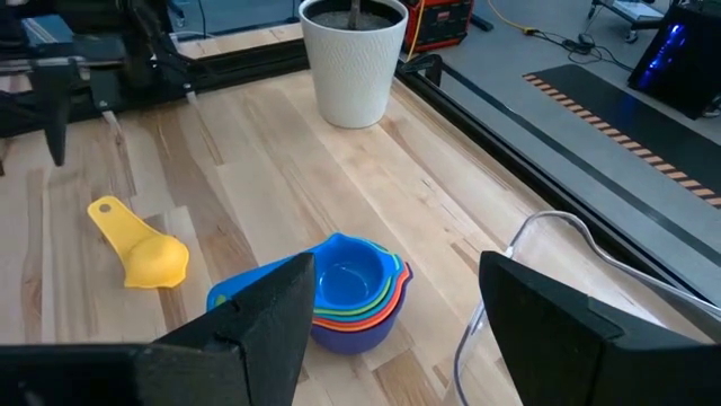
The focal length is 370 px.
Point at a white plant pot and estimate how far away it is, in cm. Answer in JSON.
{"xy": [352, 55], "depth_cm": 41.7}
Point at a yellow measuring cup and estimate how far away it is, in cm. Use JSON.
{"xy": [153, 255], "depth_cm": 32.6}
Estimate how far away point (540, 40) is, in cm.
285.7
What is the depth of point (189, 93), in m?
0.52
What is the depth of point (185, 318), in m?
0.31
